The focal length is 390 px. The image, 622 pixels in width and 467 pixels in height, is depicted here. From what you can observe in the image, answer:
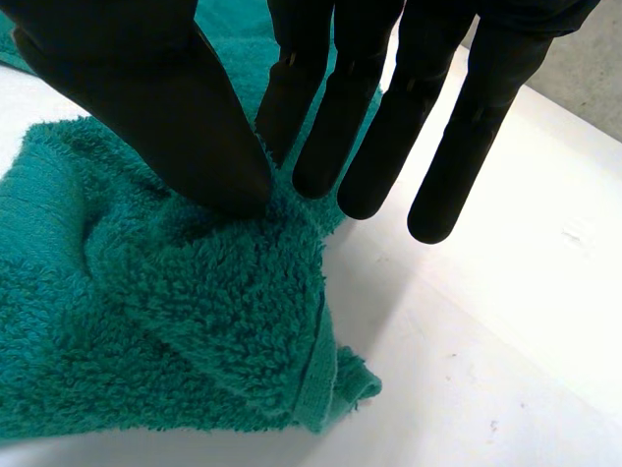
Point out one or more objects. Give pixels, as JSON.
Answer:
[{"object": "towel", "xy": [176, 322]}]

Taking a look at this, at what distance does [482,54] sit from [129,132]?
0.305 ft

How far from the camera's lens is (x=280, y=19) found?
12.1 centimetres

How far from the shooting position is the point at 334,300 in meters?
0.193

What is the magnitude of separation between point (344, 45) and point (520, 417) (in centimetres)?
18.3

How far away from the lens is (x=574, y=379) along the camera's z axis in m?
0.214

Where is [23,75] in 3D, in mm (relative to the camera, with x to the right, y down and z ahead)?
(-163, -90, 216)

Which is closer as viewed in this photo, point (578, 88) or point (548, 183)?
point (548, 183)

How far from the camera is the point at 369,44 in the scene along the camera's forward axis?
0.123m

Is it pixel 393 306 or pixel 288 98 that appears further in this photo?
pixel 393 306

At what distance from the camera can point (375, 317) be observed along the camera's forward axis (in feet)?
0.637

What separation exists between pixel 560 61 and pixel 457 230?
0.488m

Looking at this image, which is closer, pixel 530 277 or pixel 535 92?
pixel 530 277

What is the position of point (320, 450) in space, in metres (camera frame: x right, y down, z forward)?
(0.004, 0.082, 0.146)

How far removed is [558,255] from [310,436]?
0.807 ft

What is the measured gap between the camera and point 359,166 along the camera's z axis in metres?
0.130

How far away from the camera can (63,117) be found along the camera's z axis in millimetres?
206

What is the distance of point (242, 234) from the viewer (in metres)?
0.101
